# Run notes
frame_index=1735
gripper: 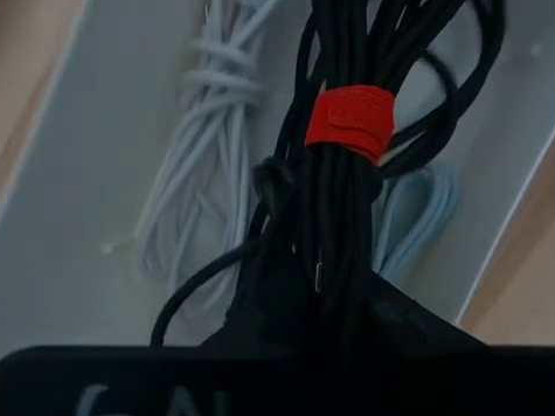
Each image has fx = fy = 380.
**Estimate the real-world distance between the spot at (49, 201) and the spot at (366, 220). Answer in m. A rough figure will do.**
approximately 0.15 metres

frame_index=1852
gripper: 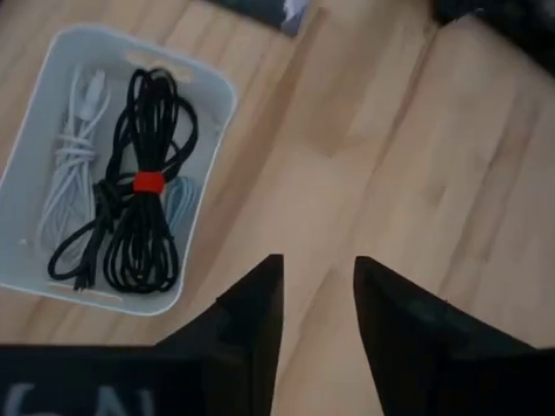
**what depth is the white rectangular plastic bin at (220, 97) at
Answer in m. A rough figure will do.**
approximately 0.33 metres

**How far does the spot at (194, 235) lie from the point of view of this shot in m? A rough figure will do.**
approximately 0.36 metres

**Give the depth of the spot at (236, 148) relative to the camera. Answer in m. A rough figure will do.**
approximately 0.38 metres

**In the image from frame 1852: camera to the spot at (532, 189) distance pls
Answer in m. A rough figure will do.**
approximately 0.48 metres

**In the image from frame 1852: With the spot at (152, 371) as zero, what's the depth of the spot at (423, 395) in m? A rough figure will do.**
approximately 0.03 metres

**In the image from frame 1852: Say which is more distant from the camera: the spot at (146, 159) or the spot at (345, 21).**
the spot at (345, 21)

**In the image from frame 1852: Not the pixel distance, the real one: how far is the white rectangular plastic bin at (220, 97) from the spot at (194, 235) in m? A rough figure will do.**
approximately 0.13 metres

